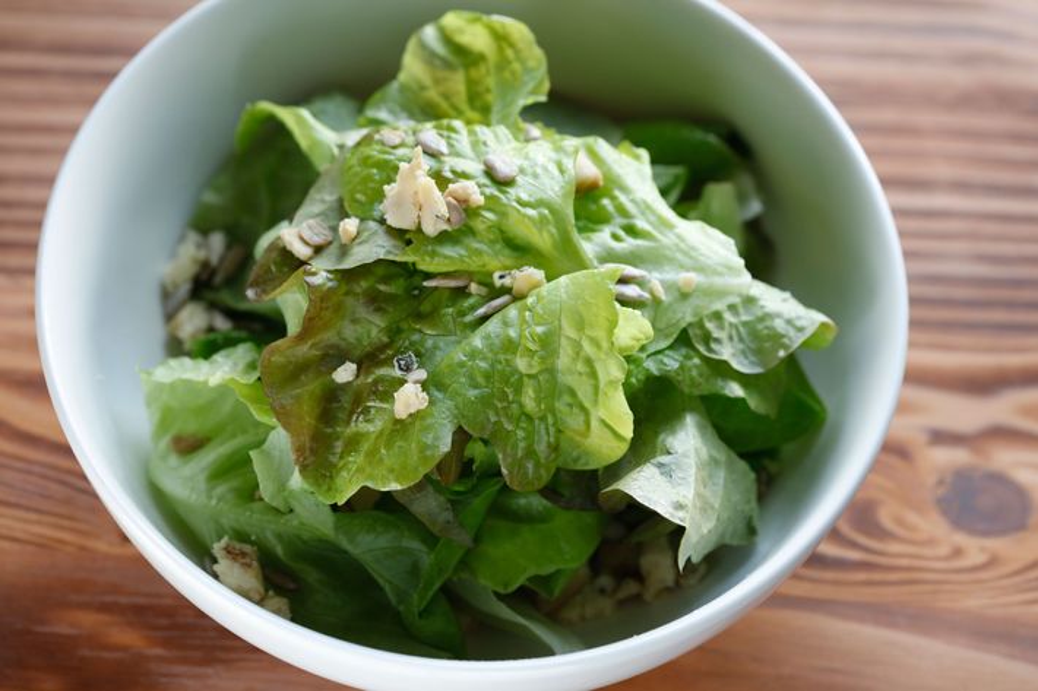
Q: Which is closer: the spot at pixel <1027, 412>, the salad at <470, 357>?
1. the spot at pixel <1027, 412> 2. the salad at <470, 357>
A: 2
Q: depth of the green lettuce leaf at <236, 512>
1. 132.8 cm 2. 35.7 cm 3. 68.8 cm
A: 2
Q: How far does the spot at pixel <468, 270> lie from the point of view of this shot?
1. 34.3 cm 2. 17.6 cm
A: 1
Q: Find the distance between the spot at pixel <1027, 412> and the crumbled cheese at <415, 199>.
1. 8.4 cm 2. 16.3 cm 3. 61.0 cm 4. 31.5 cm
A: 2
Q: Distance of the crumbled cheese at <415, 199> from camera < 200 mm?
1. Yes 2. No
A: 2
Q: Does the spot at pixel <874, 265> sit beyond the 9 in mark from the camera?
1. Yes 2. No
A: 1
